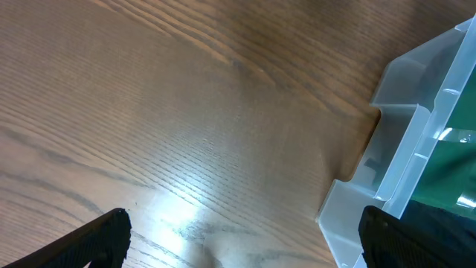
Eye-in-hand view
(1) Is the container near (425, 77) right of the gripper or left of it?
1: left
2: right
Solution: 2
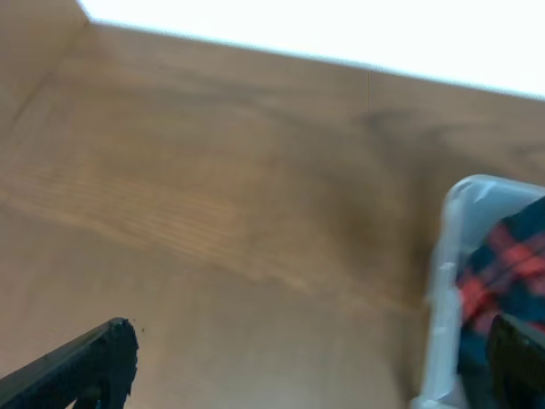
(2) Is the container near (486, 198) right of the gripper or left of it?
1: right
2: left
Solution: 1
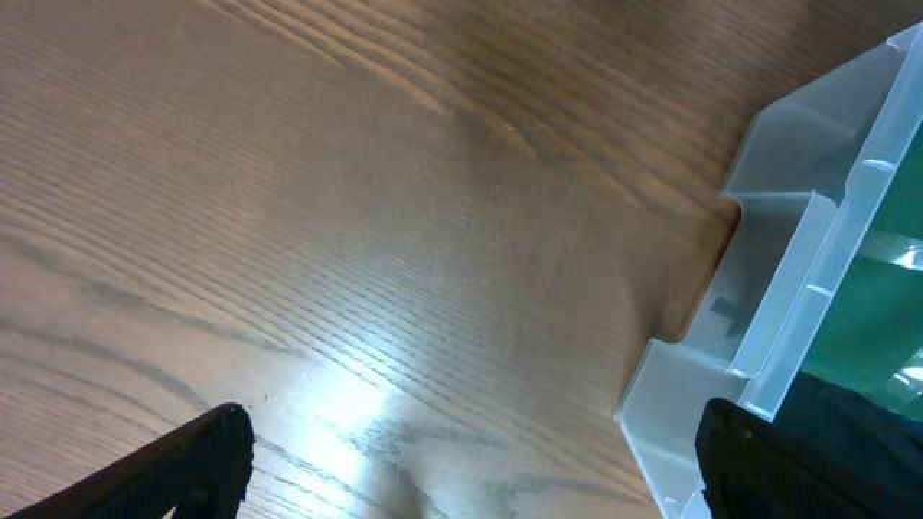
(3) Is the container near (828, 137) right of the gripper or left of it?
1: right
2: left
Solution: 1
